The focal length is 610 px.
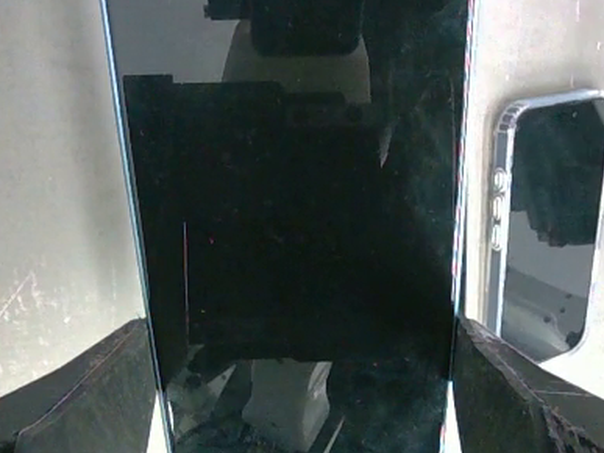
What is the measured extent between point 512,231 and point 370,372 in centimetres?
18.9

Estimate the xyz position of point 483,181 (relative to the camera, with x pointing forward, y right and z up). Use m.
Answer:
(0.297, 0.088, 0.021)

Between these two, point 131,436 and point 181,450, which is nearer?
point 131,436

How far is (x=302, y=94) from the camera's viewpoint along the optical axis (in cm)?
11.9

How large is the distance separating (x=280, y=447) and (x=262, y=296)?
42 millimetres

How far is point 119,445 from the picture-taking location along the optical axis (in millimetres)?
113

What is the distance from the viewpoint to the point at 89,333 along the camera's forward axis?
0.220 metres

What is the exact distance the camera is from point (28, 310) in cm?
20.8

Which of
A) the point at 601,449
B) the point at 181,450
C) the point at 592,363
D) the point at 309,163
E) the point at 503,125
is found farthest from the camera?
the point at 592,363

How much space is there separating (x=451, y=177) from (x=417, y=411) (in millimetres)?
58

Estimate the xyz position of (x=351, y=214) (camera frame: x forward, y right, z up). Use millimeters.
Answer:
(127, 10, 2)

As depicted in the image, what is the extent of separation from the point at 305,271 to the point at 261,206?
0.017 metres

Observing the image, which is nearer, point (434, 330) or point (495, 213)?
point (434, 330)

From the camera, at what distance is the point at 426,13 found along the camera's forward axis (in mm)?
115

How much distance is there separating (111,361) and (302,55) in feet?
0.221

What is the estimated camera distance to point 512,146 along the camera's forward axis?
0.288 metres

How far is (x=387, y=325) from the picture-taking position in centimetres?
13.6

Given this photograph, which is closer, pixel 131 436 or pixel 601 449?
pixel 601 449

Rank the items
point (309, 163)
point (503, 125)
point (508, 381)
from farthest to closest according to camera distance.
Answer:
point (503, 125)
point (309, 163)
point (508, 381)

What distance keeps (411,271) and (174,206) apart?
0.171 ft

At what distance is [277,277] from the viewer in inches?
5.14

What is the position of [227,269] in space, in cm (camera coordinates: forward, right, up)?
(13.0, -1.6, -0.9)

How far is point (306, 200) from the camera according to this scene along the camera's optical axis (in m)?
0.125
